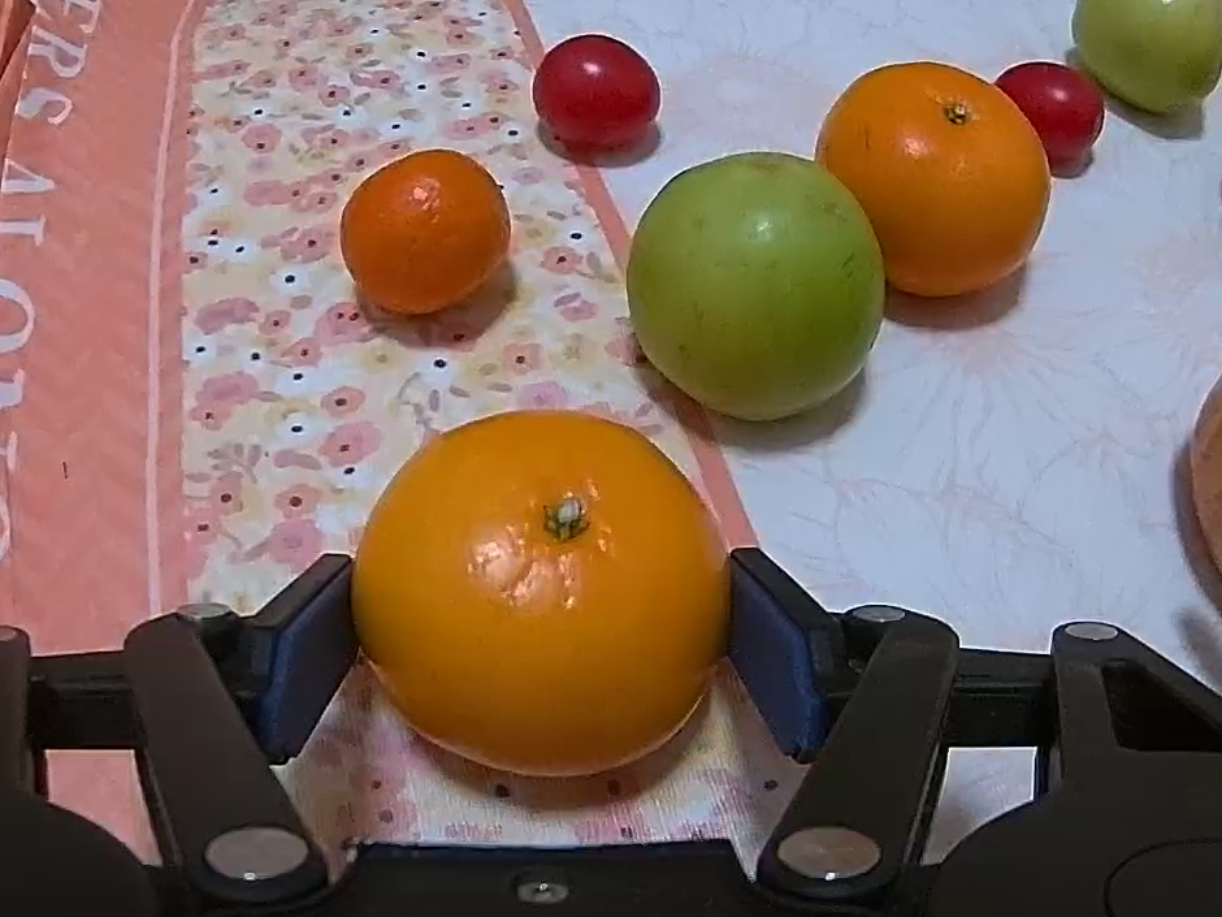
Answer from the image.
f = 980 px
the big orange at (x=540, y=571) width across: 5.3cm
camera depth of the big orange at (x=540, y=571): 12.6cm
